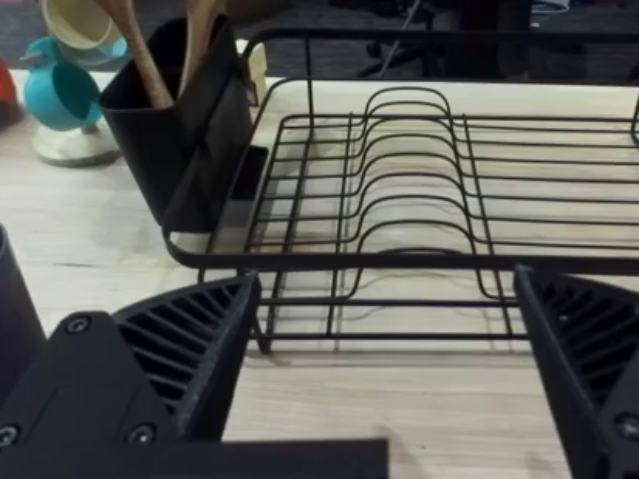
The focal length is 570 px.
[INFO] camera range to the surface at (415, 258): 0.276 m
[INFO] farther item, the surface at (5, 319) vs the surface at (636, 224): the surface at (636, 224)
[INFO] farther one between the surface at (367, 90) and the surface at (560, 462): the surface at (367, 90)
